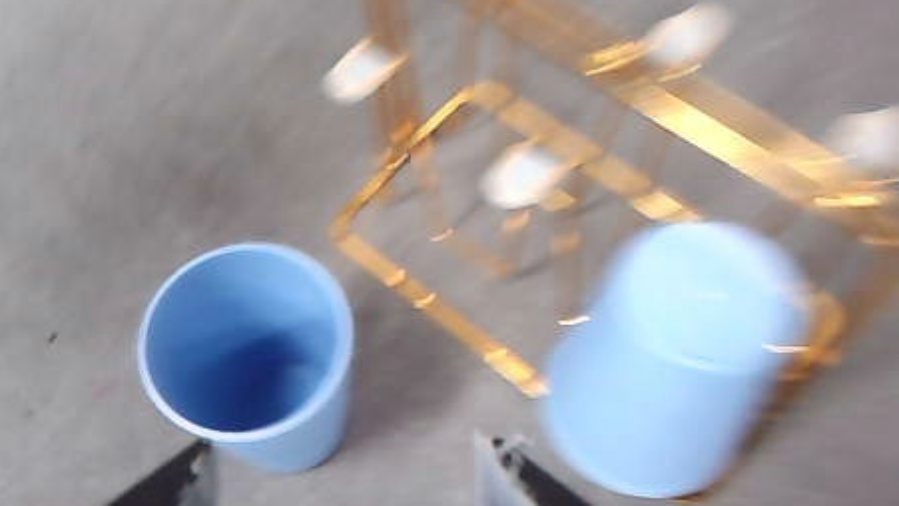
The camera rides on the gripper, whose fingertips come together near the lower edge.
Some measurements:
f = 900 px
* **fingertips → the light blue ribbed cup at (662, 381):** 20.4 centimeters
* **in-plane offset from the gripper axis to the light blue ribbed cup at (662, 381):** 10.0 centimeters right, 6.6 centimeters down
